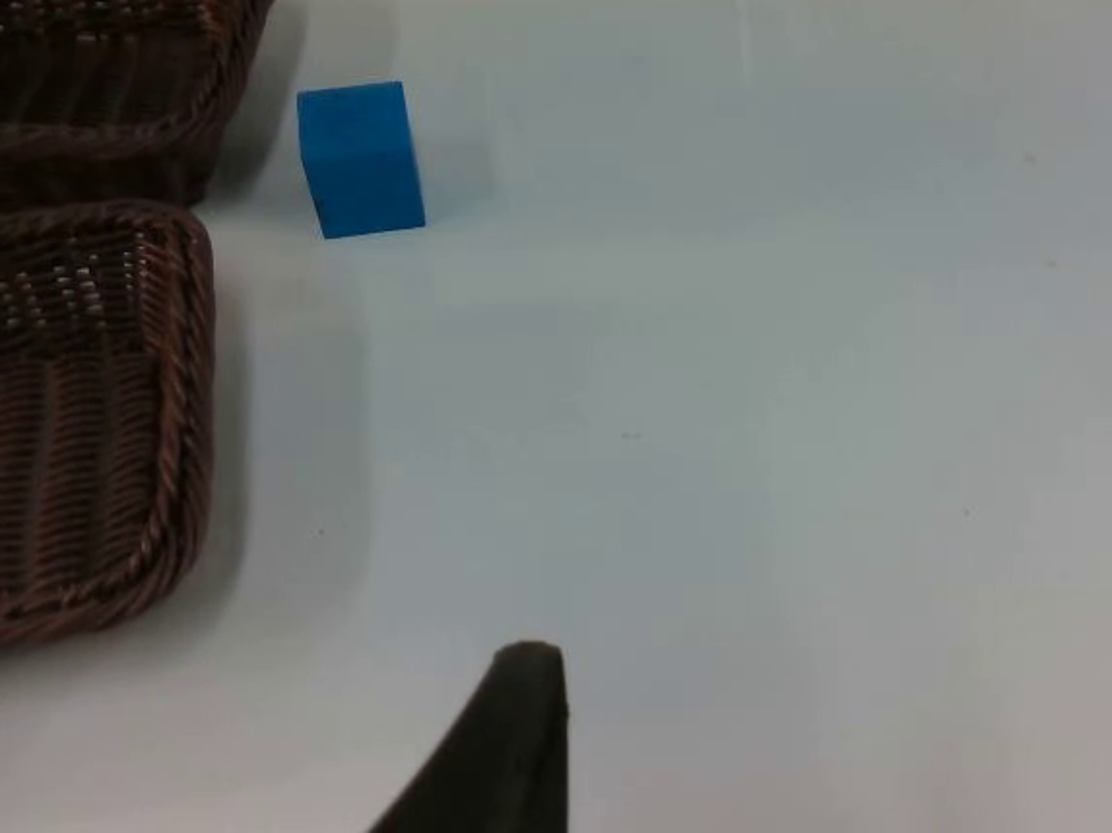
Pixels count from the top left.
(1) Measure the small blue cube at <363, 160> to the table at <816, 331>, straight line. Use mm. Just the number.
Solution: 215
